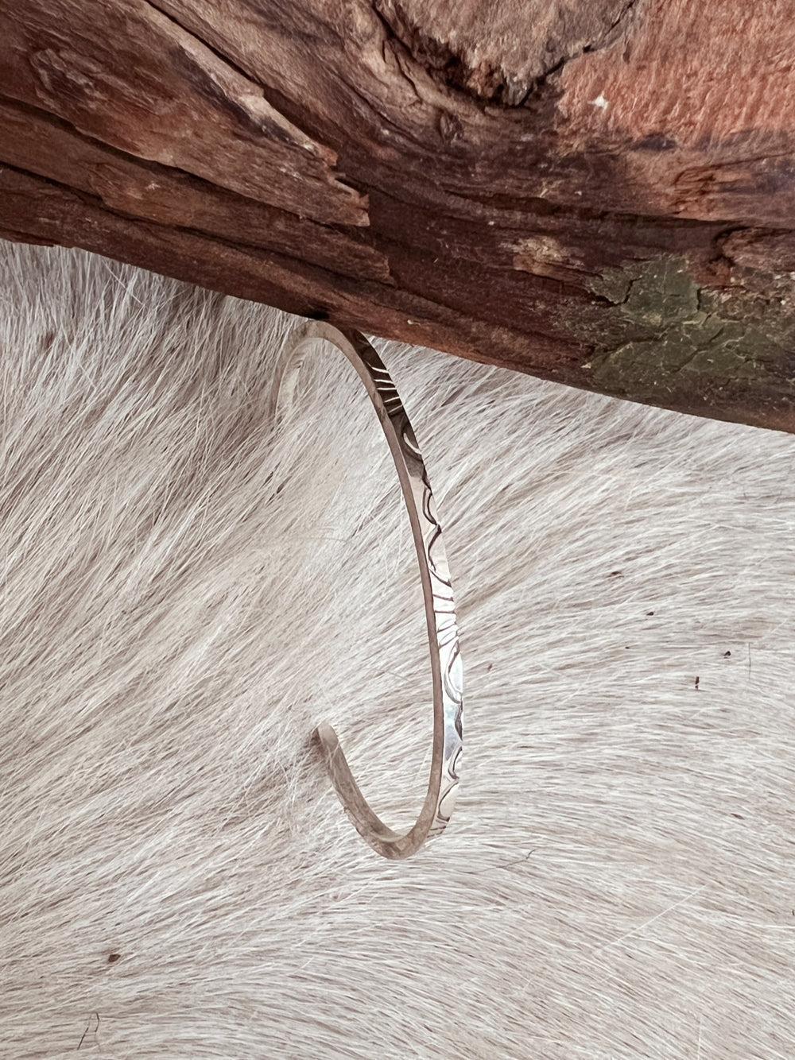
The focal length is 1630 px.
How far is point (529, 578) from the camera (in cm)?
22.5
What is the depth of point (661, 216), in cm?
16.1
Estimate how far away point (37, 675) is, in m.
0.208
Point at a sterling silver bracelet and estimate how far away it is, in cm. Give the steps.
Position in the image: (431, 593)
Edges: (362, 335), (422, 844)
Apparent size = √((422 - 362)² + (844 - 335)²) = 513 px
True size ≈ 5.8 cm
Distance from the camera = focal length × true size / apparent size = 1630 × 5.8 / 513 = 18.4 cm
